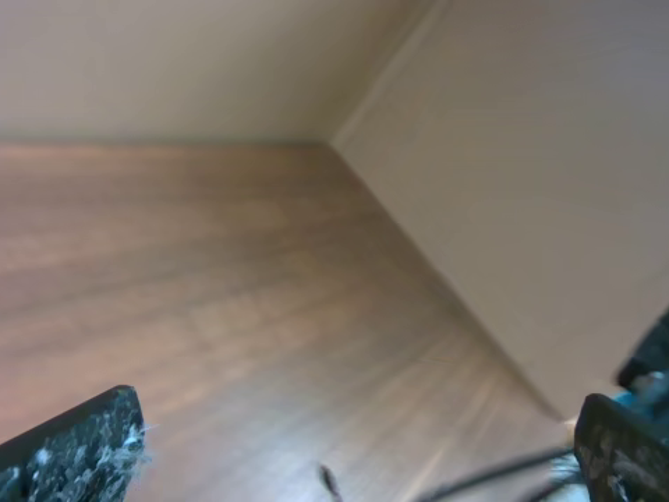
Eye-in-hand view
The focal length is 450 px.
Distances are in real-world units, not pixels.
Measured point to point, point 406,363 and point 612,458 are 65.0 cm apart.
The z-distance from the camera to point 665,156 is 69.4 cm.
The z-distance from the camera to point 406,363 is 71.0 cm.
Between point 420,251 and point 128,290, the greater distance from the camera belongs to point 420,251.
The depth of point 658,420 is 18.9 cm.
